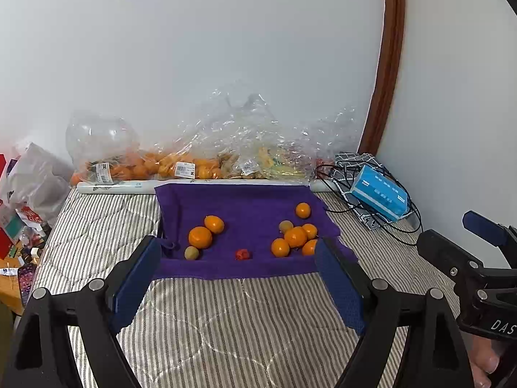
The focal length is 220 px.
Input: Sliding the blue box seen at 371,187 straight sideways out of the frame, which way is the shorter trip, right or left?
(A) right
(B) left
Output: A
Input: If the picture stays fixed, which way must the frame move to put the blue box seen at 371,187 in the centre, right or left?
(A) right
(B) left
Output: A
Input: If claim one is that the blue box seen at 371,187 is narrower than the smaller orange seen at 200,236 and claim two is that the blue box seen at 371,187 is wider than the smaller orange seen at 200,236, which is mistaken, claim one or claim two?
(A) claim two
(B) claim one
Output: B
